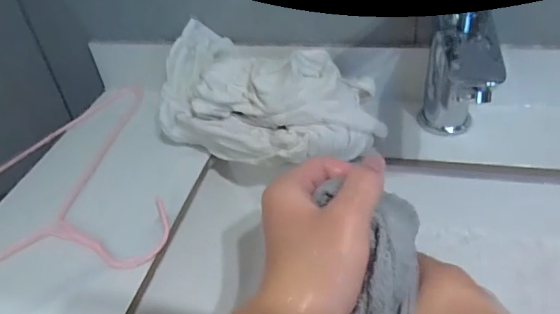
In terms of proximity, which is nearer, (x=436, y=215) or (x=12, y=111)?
(x=436, y=215)

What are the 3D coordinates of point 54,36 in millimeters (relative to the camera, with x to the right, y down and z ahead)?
(-271, -145, 572)

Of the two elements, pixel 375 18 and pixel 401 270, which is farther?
pixel 375 18

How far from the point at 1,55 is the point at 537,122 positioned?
24.36 inches

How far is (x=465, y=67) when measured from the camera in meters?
0.302

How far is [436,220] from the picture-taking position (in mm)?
476

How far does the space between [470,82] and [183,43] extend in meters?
0.288

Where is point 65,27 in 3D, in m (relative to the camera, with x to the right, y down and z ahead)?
(-0.254, -0.153, 0.562)

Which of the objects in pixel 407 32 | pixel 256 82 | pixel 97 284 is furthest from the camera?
pixel 407 32

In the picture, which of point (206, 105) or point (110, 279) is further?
point (206, 105)

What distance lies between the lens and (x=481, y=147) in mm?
482

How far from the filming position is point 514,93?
18.56 inches

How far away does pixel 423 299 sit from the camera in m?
0.277

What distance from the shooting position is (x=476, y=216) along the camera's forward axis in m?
0.476

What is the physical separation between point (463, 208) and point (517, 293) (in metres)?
0.096

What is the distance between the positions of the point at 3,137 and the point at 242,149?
1.181ft

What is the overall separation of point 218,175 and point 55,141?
183mm

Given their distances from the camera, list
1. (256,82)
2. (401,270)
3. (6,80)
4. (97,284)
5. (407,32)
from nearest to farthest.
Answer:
(401,270), (97,284), (256,82), (407,32), (6,80)

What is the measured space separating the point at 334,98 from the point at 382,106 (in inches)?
4.30

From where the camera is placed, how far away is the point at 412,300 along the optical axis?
0.280 meters

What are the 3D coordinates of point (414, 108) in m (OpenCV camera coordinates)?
(0.137, -0.050, 0.485)

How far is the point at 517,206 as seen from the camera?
0.474 m

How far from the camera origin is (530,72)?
467 mm
